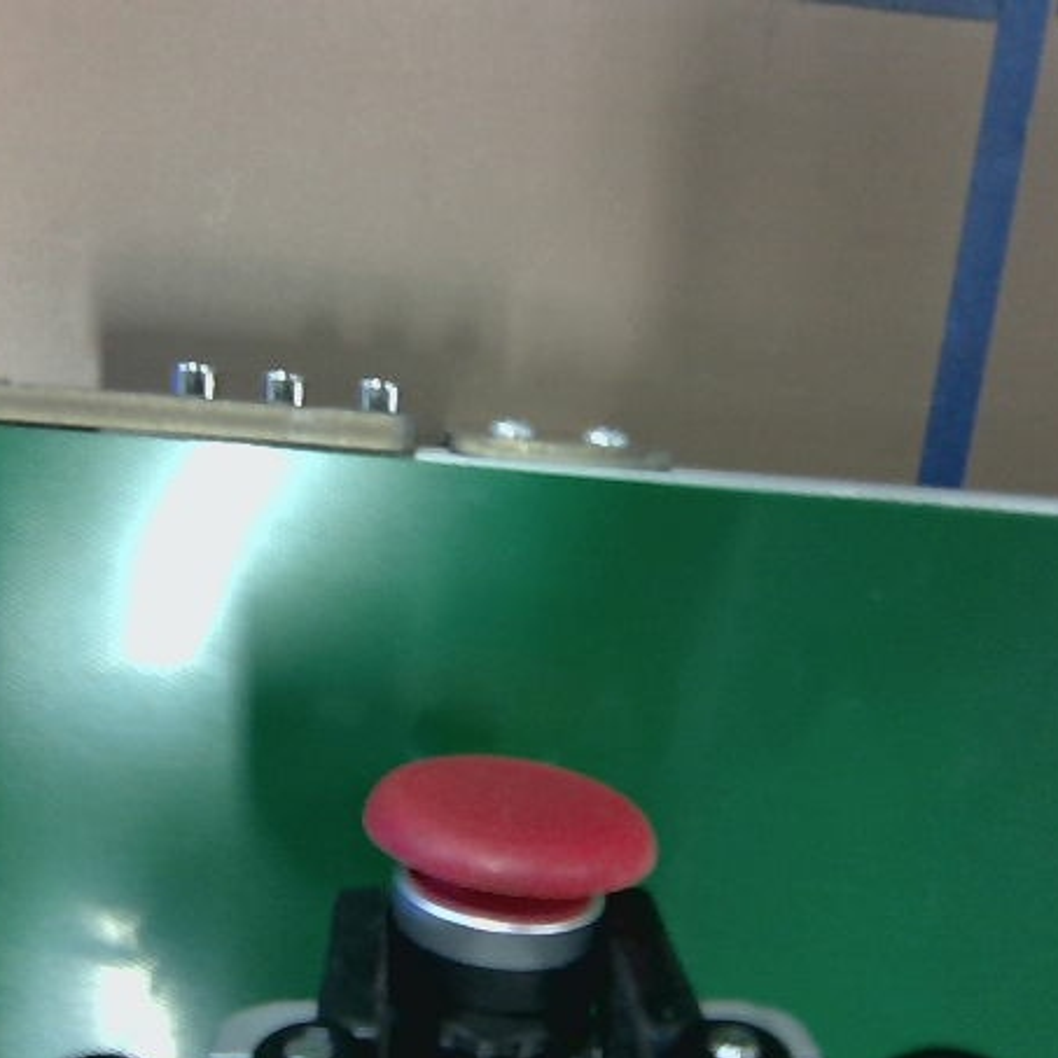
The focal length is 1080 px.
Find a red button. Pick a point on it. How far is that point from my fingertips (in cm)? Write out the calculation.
Where the fingertips would meet: pixel (507, 952), depth ≈ 16.0 cm
Red button: pixel (507, 832), depth ≈ 14.8 cm
Forward = object depth − fingertip depth = 14.8 − 16.0 = -1.2 cm
Right of the fingertips ≈ -0.1 cm
Down from the fingertips ≈ -2.1 cm
Total distance = √(forward² + right² + down²) = √((-1.2)² + (-0.1)² + (-2.1)²) = 2.4 cm
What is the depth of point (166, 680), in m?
0.174
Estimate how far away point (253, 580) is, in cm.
17.1
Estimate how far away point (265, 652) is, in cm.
17.3
